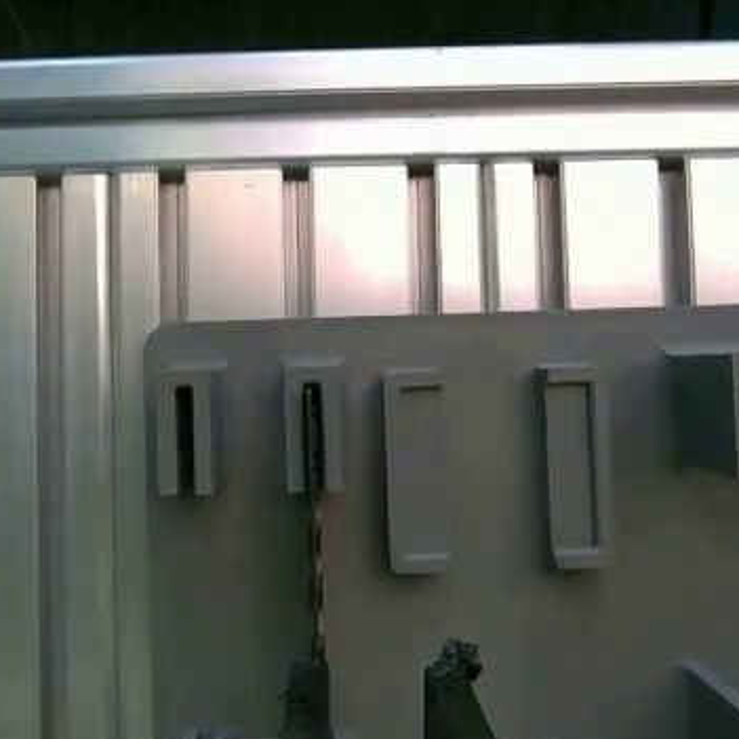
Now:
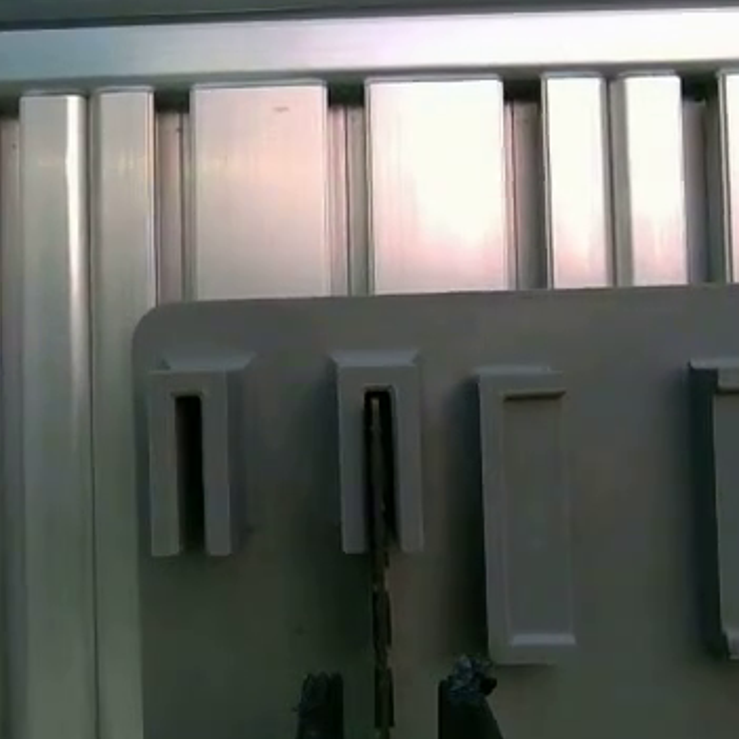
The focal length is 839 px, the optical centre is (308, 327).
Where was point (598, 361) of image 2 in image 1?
[471, 363]
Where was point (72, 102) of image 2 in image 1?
[99, 178]
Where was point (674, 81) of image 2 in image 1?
[528, 165]
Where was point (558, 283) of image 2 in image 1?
[446, 307]
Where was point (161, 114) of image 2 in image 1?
[163, 186]
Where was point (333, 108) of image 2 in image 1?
[288, 183]
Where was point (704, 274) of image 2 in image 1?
[553, 300]
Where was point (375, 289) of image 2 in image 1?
[316, 313]
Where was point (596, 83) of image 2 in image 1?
[474, 166]
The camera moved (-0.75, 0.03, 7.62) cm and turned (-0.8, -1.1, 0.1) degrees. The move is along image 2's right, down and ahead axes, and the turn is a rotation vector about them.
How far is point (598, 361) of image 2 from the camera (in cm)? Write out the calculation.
In image 1: (471, 363)
Lens distortion: small
Without the rotation = (471, 363) rotated by (0.8, 1.1, -0.1) degrees = (488, 351)
Parallax in x = 488 − 598 = -110 px
Pixels from centre = 488 − 308 = 180 px
Depth = (focal length × move right − pixels from centre × move ahead) ÷ parallax = (839 × (-0.75) − 180 × 7.62) ÷ (-110) = (-629.25 − 1371.6) ÷ (-110) = -2000.85 ÷ (-110) = 18.2 cm
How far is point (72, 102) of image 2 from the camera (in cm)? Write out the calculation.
In image 1: (99, 178)
Lens distortion: small
Without the rotation = (99, 178) rotated by (0.8, 1.1, -0.1) degrees = (115, 167)
Parallax in y = 167 − 102 = 65 px
Pixels from centre = 167 − 327 = -160 px
Depth = (focal length × move down − pixels from centre × move ahead) ÷ parallax = (839 × 0.03 − (-160) × 7.62) ÷ 65 = (25.17 − (-1219.2)) ÷ 65 = 1244.37 ÷ 65 = 19.1 cm
